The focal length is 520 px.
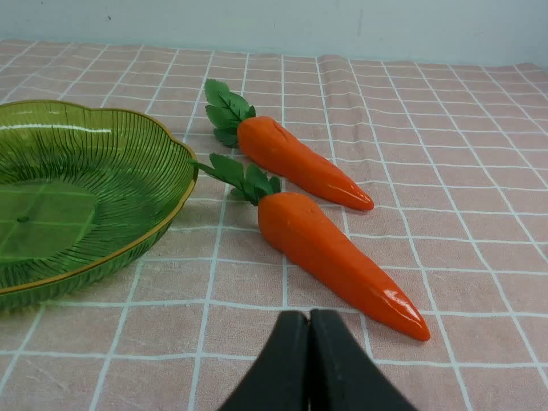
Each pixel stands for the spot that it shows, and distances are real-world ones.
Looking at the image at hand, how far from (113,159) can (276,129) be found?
14.0 cm

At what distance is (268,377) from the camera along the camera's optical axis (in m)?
0.085

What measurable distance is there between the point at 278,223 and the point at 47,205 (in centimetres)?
18.5

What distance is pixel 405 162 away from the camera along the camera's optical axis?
0.489m

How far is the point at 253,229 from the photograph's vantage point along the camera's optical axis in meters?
0.393

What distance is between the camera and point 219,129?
1.646 feet

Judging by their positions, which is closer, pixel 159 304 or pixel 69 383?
pixel 69 383

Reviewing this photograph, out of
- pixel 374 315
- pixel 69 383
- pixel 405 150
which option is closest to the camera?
pixel 69 383

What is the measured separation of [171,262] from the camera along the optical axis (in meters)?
0.358

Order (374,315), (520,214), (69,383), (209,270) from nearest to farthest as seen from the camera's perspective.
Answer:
(69,383) < (374,315) < (209,270) < (520,214)

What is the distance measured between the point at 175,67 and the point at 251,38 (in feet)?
0.400

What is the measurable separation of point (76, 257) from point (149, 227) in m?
0.052

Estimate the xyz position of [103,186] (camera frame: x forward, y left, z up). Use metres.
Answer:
(0.428, 0.139, 0.015)

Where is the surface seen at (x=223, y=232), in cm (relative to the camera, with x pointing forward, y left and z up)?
(38.8, 3.8, -2.0)

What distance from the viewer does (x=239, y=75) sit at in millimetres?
658

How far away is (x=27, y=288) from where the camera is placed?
27.8cm

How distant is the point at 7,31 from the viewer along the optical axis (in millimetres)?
724

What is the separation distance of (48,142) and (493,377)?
381mm

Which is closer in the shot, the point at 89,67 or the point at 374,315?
the point at 374,315

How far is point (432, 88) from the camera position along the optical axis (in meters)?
0.649

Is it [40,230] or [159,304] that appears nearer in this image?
[159,304]

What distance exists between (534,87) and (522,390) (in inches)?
19.70

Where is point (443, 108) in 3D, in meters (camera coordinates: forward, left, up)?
(0.598, -0.196, 0.112)
